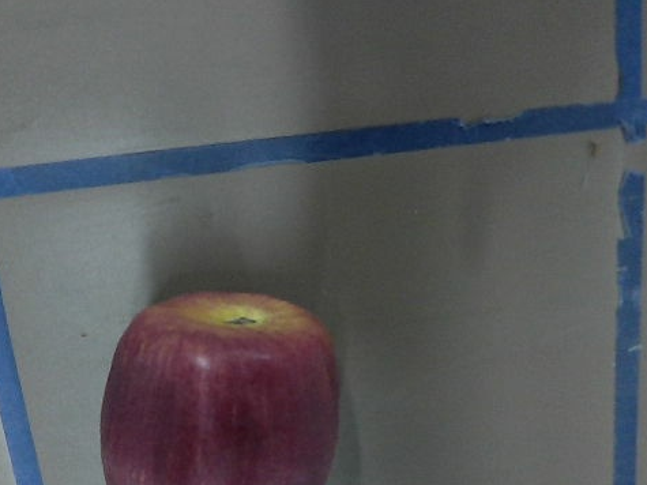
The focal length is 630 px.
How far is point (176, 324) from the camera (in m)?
0.184
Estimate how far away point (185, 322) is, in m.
0.187
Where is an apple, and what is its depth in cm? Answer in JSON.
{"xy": [218, 421], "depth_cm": 17.0}
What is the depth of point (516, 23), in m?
0.217
